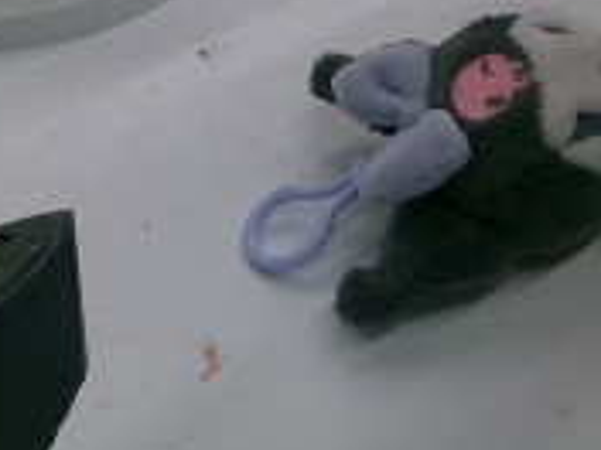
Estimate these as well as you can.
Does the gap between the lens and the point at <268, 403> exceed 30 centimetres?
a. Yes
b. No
b
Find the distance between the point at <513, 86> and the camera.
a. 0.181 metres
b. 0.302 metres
a
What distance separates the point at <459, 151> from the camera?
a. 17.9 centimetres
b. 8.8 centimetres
a
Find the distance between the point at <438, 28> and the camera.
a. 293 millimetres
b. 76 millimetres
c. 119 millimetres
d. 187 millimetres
a
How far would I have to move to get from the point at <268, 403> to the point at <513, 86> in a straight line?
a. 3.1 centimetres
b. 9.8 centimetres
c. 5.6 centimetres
b
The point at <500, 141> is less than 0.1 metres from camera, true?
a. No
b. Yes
a
